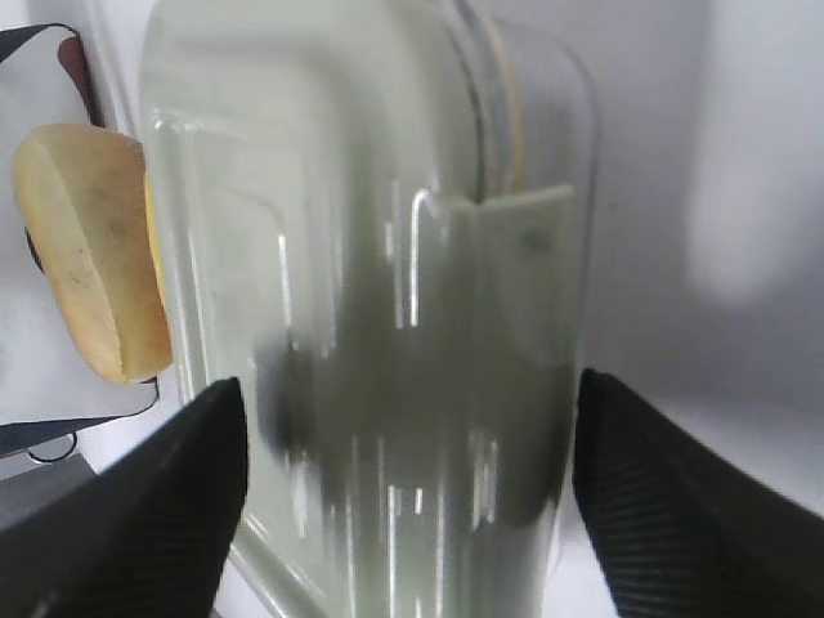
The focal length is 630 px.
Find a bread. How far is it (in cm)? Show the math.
Position in the image: (79, 173)
Opposite edges: (72, 126), (109, 381)
Size in the image = √((109 - 72)² + (381 - 126)²) = 258 px
Actual size ≈ 11.1 cm
Distance = focal length × actual size / size in the image = 630 × 11.1 / 258 = 27.1 cm
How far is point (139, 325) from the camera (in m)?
0.249
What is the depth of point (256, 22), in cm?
10.2
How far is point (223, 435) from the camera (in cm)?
10.5
